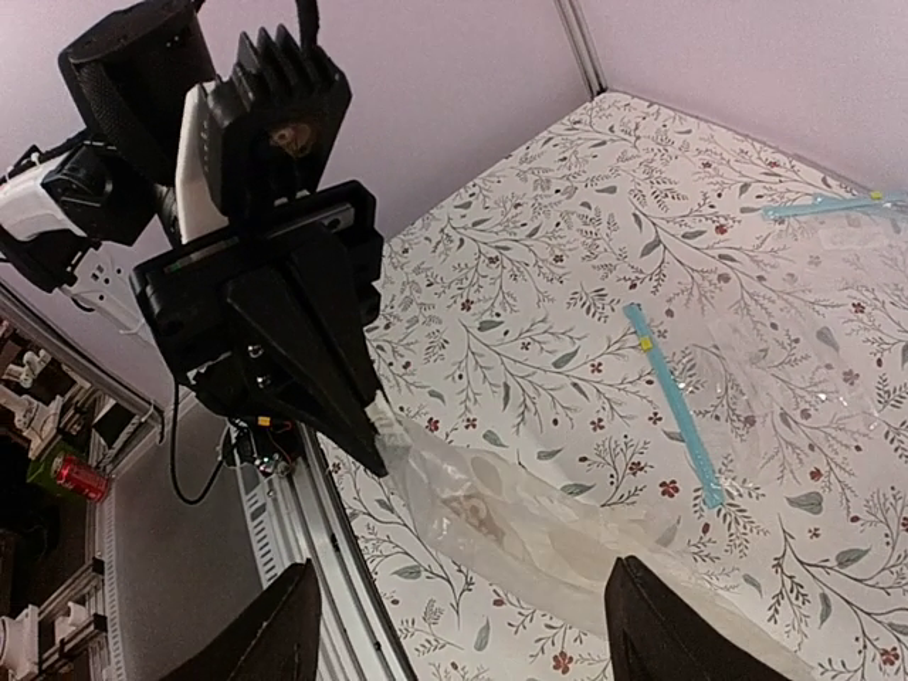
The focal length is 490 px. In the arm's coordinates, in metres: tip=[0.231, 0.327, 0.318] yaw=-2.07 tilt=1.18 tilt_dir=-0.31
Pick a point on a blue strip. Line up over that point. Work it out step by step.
Blue strip: at (714, 497)
Spot straight below the gripper: (636, 634)
Offset right in the picture ≈ 0.082 m
Offset up in the picture ≈ 0.097 m
Picture right, in the arm's axes = (cos(yaw), sin(yaw)) = (cos(-2.07), sin(-2.07)) = (-0.479, -0.878)
Picture up, in the arm's axes = (-sin(yaw), cos(yaw)) = (0.878, -0.479)
Move = offset right * picture right + offset up * picture up = 0.082 * (-0.479, -0.878) + 0.097 * (0.878, -0.479) = (0.046, -0.118) m
Target = tip + move = (0.231, 0.327) + (0.046, -0.118) = (0.277, 0.209) m
Length of the move = sqrt(0.046^2 + (-0.118)^2) = 0.127 m
Lined up already (within 0.02 m)? 0.127 >= 0.02, so no
